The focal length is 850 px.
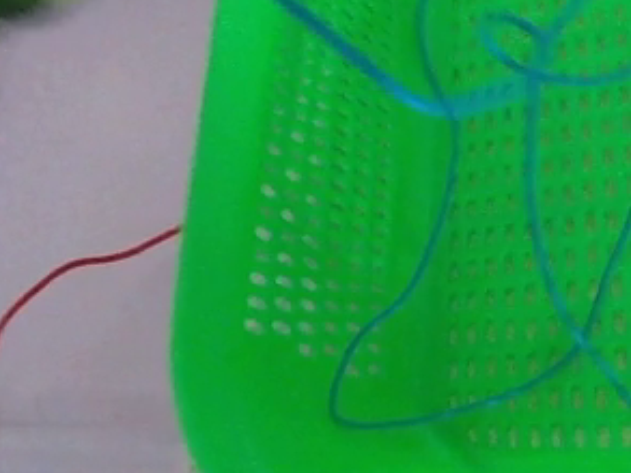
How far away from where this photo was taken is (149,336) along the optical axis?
35.5 cm

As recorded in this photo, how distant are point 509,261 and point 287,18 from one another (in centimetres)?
11.3

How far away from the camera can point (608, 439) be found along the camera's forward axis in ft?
0.868

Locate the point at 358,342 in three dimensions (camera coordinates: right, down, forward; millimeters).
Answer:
(14, 35, 284)

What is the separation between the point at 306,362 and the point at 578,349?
0.086 meters

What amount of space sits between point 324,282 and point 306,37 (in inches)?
3.43

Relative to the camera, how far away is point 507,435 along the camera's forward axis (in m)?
0.276

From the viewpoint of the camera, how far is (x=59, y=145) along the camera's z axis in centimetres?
43.1

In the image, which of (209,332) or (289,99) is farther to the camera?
(289,99)

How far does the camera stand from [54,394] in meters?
0.365

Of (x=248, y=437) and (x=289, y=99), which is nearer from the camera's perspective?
(x=248, y=437)

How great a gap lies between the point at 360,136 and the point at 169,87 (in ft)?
0.445

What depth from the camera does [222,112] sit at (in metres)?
0.262

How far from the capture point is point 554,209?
299mm

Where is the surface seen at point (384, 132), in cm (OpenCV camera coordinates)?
(2.5, -3.9, 32.4)

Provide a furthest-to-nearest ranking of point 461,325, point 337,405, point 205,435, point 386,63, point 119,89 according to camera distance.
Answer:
point 119,89 → point 386,63 → point 461,325 → point 337,405 → point 205,435

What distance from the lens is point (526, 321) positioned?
0.288m
